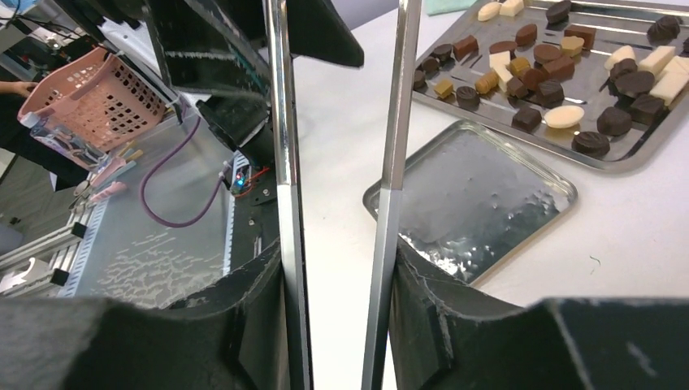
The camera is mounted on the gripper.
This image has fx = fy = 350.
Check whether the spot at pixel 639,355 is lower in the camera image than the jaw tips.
yes
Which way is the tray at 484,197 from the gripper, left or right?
right
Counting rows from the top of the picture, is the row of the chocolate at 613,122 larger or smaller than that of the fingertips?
smaller
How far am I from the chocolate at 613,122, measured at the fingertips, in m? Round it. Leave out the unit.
0.39
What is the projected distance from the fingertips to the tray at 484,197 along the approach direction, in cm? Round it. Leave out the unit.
18
